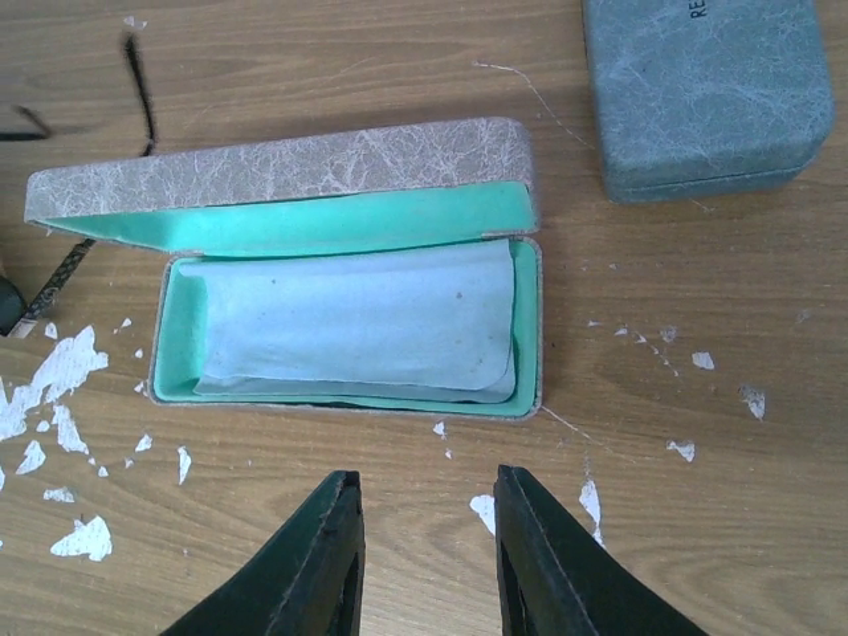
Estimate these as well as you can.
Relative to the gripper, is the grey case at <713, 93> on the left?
No.
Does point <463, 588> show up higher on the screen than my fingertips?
No.
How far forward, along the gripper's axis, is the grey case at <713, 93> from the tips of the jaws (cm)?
About 10.3 centimetres.
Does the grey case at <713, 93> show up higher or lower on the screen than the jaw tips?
Higher.
